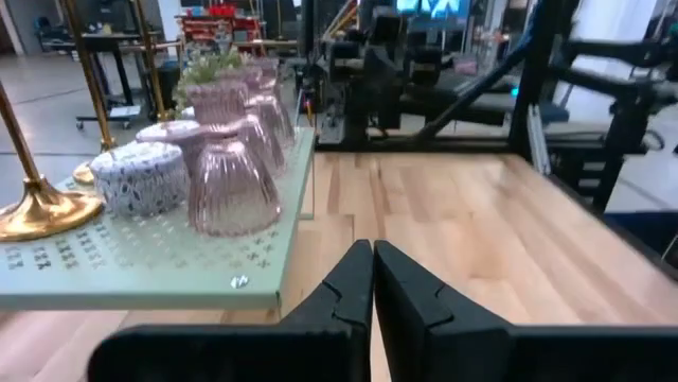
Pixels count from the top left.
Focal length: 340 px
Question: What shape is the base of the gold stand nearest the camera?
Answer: It is round and flares outward at the bottom.

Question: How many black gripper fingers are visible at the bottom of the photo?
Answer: Two

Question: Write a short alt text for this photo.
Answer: Pink ribbed glass vases and gold stands sit on a pale green perforated platform above a wooden tabletop in a workshop.

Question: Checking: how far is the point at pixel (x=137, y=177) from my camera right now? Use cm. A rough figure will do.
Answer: 23 centimeters

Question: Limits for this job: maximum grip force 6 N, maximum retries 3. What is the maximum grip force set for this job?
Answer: The maximum grip force is 6 N.

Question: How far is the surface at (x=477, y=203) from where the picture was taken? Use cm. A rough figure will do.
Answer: 46 centimeters

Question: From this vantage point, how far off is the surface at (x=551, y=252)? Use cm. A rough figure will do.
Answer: 37 centimeters

